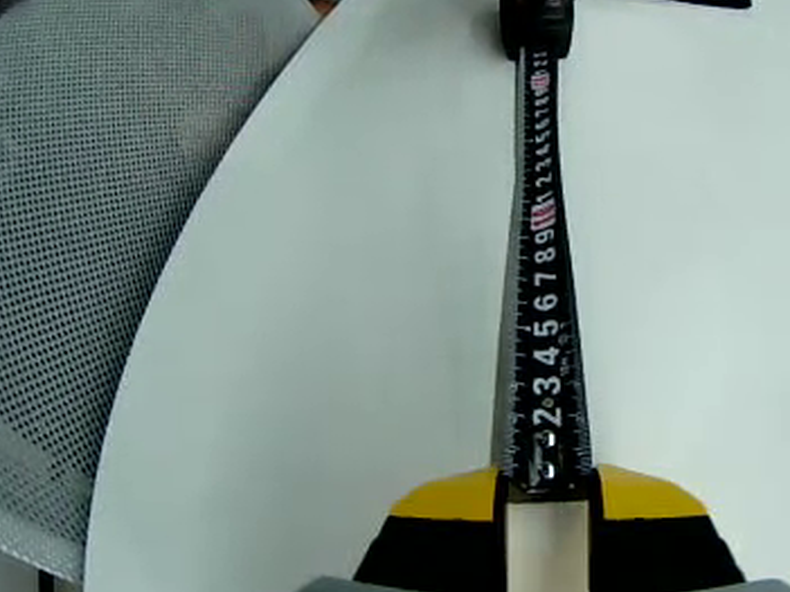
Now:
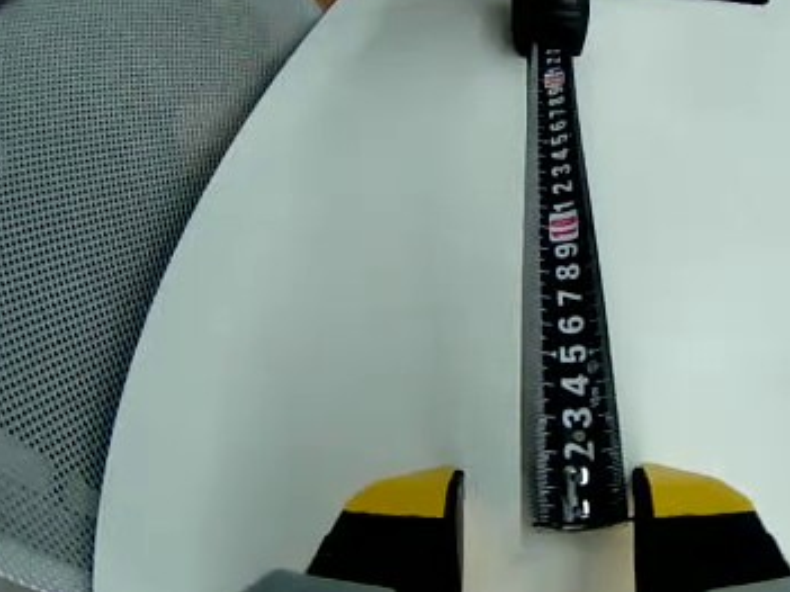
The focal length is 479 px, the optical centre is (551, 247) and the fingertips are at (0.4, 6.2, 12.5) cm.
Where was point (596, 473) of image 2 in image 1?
[563, 472]
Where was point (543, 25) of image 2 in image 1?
[531, 32]
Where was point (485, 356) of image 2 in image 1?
[467, 344]
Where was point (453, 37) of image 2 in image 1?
[446, 46]
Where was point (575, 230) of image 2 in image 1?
[552, 217]
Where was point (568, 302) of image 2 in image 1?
[544, 283]
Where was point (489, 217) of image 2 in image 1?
[477, 213]
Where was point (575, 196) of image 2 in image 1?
[553, 187]
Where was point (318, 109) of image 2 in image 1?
[314, 115]
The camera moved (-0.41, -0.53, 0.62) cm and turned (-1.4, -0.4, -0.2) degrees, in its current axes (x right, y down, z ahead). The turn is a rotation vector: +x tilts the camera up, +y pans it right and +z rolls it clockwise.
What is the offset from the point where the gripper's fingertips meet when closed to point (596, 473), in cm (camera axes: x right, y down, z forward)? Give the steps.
Same point in image 1: (563, 472)
Lens distortion: too large to triangulate
Depth ≈ 11.7 cm
Right of the camera ≈ 1.2 cm
Down from the camera ≈ 6.0 cm
From the fingertips = (right, down, depth) − fingertips = (1.2, 6.0, 11.7) − (0.4, 6.2, 12.5) = (0.8, -0.2, -0.8) cm
Between the fingers? yes
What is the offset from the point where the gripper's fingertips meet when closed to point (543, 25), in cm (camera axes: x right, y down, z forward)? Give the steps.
Same point in image 1: (531, 32)
Lens distortion: too large to triangulate
Depth ≈ 24.9 cm
Right of the camera ≈ -0.5 cm
Down from the camera ≈ -12.5 cm
From the fingertips = (right, down, depth) − fingertips = (-0.5, -12.5, 24.9) − (0.4, 6.2, 12.5) = (-0.9, -18.7, 12.4) cm
Between the fingers? no
